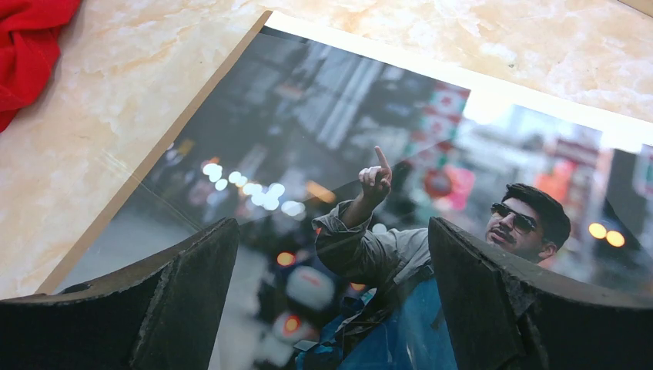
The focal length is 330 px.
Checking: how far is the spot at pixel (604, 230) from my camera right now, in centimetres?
17.8
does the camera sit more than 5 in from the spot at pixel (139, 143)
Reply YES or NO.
YES
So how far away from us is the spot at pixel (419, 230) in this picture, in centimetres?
18.6
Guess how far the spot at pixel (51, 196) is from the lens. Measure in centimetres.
21.7
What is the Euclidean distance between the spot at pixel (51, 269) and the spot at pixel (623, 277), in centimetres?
31.5
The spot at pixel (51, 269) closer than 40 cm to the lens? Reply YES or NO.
YES
